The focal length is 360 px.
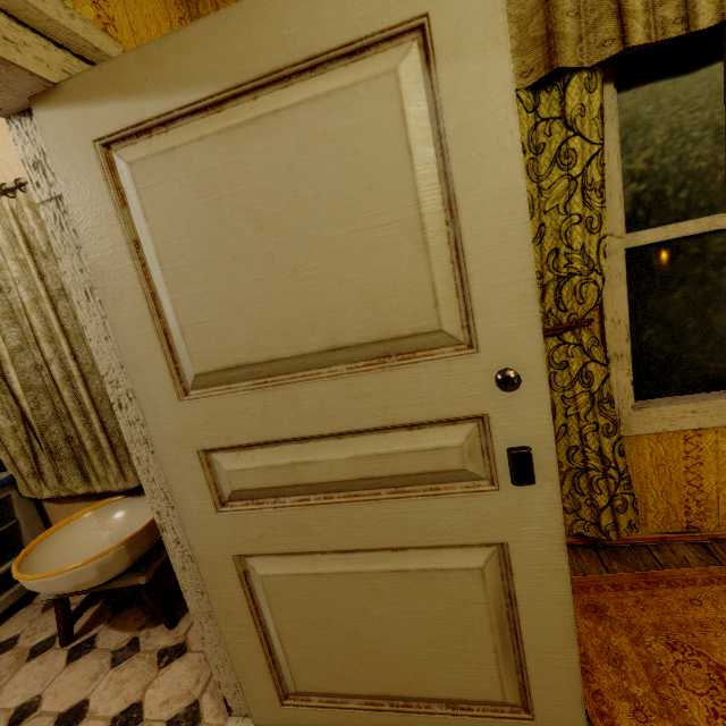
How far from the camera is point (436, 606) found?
1047 millimetres

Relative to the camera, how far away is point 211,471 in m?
1.10

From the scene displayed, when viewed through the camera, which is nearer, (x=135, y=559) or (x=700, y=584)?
(x=700, y=584)

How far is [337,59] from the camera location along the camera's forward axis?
773 mm

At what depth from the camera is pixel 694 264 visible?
5.03 feet

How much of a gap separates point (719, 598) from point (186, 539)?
2.04m

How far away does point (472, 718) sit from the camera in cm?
112

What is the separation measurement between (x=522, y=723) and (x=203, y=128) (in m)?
1.86

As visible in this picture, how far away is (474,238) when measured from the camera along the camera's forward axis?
792 mm

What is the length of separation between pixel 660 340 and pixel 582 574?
1128 mm

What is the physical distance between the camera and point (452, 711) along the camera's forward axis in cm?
115

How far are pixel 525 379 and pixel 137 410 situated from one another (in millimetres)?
1109

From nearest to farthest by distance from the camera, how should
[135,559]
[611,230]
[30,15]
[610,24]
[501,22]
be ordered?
1. [501,22]
2. [30,15]
3. [610,24]
4. [611,230]
5. [135,559]

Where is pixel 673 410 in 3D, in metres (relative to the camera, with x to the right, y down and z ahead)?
(1.36, 0.21, 1.59)

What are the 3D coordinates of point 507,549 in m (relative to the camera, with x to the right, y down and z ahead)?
(0.39, 0.50, 0.97)

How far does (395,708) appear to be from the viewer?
1.19 m

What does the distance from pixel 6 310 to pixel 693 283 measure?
11.2 feet

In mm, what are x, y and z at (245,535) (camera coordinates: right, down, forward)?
(-361, 532, 1116)

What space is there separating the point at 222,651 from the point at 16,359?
1.93 metres

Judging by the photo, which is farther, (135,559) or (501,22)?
(135,559)

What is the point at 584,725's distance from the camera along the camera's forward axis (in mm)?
1052

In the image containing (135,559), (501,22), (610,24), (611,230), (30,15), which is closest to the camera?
(501,22)

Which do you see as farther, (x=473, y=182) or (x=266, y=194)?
(x=266, y=194)
